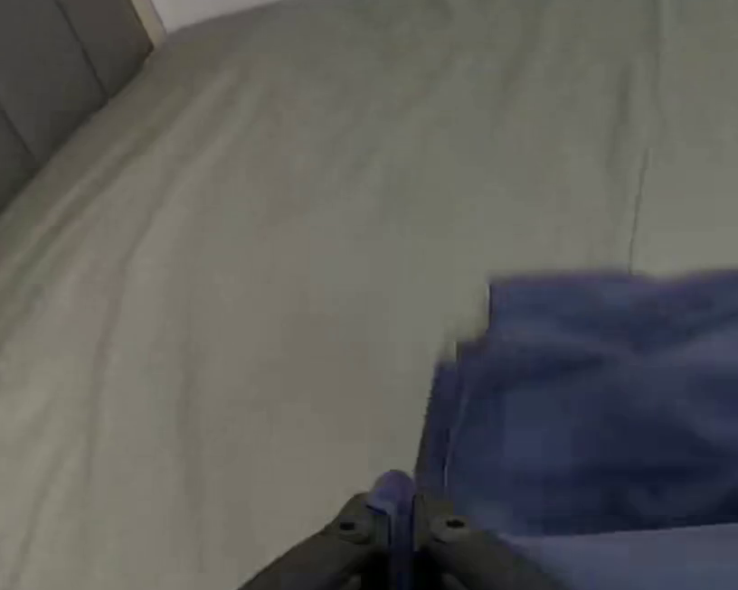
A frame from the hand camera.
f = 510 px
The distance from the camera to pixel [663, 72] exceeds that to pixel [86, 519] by 0.109 m.
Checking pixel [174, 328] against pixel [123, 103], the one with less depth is pixel [174, 328].
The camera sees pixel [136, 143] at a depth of 0.466 m.
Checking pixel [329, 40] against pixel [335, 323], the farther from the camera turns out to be pixel [329, 40].
